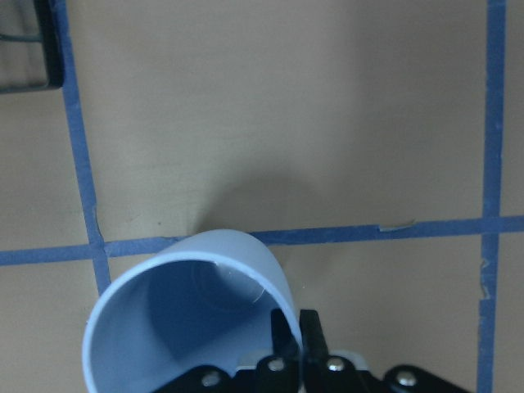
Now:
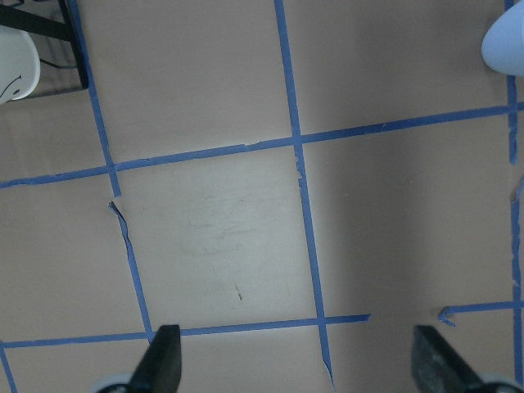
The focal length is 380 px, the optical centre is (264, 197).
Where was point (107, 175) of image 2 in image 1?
[89, 264]
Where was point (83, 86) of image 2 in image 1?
[53, 83]
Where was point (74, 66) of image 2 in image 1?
[36, 39]
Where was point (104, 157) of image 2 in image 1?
[86, 227]
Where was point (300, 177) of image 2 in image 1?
[484, 298]
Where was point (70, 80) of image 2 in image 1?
[25, 69]
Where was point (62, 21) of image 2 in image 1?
out of view
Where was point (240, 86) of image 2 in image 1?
[387, 109]
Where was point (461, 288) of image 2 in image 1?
out of view
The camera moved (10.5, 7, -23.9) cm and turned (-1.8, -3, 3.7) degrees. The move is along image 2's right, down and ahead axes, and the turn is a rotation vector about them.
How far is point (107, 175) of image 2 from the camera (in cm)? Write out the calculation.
Same point in image 1: (89, 264)
Lens distortion: small
Without the rotation = (89, 264) rotated by (1.8, 3, -3.7) degrees = (118, 261)
Disparity in y = 261 - 175 = 86 px
Pixels from centre = 261 - 197 = 64 px
Depth = (focal length × move down - pixels from centre × move ahead) / disparity = (380 × 7 - 64 × (-23.9)) / 86 = (2660 - (-1529.6)) / 86 = 4189.6 / 86 = 48.7 cm
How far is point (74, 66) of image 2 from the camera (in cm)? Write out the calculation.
Same point in image 1: (36, 39)
Lens distortion: small
Without the rotation = (36, 39) rotated by (1.8, 3, -3.7) degrees = (50, 44)
Disparity in x = 50 - 74 = -24 px
Pixels from centre = 50 - 264 = -214 px
Depth = (focal length × move right - pixels from centre × move ahead) / disparity = (380 × 10.5 - (-214) × (-23.9)) / (-24) = (3990 - 5114.6) / (-24) = -1124.6 / (-24) = 46.9 cm
